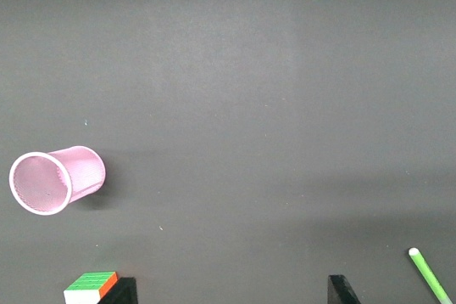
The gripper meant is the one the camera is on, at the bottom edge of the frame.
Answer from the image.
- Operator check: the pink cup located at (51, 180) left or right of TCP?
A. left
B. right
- A
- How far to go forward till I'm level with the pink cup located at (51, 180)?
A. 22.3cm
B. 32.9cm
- B
